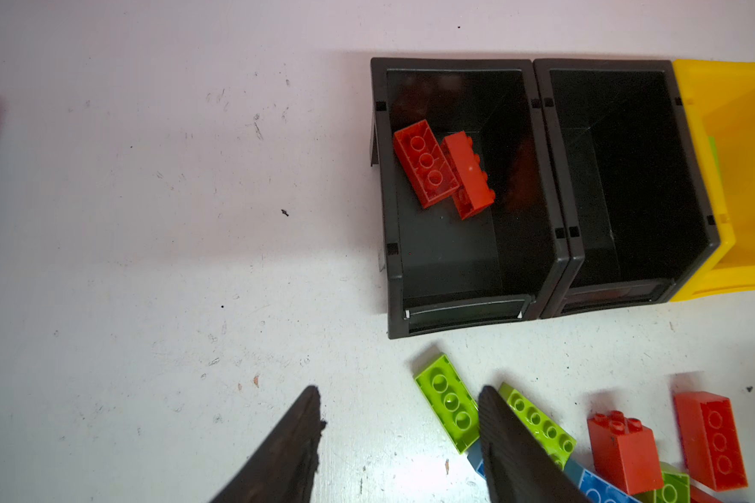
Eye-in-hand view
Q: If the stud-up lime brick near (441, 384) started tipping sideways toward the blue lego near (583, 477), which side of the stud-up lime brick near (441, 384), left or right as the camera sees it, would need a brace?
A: right
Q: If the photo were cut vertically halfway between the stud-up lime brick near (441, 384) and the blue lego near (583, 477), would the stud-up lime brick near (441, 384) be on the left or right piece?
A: left
